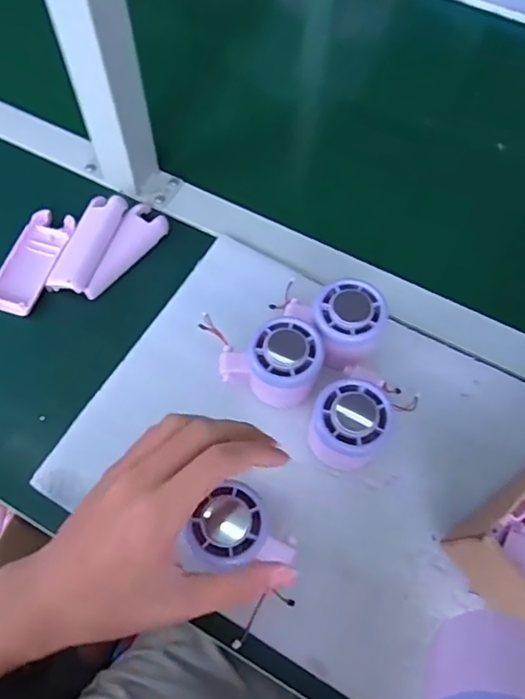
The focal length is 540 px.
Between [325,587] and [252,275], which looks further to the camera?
[252,275]

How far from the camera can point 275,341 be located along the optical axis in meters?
0.402

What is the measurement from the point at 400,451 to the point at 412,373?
0.066 m

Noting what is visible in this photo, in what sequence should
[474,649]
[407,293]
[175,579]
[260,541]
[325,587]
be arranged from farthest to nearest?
[407,293] → [325,587] → [260,541] → [175,579] → [474,649]

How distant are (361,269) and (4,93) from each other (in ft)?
5.893

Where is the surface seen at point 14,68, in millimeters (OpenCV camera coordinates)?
(-817, -924, 1822)

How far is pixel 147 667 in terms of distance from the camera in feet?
1.621

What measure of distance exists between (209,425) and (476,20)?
2.695 ft

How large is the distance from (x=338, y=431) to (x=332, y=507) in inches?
2.61

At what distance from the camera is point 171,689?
1.547 ft

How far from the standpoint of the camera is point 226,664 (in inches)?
19.37

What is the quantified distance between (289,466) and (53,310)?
251 millimetres

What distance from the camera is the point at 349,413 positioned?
0.380 meters

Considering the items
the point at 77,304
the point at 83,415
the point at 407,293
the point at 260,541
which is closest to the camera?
the point at 260,541

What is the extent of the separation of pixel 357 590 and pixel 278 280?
262mm

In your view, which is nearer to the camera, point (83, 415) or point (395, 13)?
point (83, 415)

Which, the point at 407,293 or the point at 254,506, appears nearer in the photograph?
the point at 254,506

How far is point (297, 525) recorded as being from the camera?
0.396 m

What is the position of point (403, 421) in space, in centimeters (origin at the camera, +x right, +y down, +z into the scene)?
(11.2, 5.8, 43.9)

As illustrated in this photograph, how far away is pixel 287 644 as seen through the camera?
14.26 inches

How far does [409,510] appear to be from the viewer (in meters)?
0.406

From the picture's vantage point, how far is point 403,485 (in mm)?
416

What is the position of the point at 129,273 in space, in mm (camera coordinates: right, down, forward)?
(-121, -68, 496)
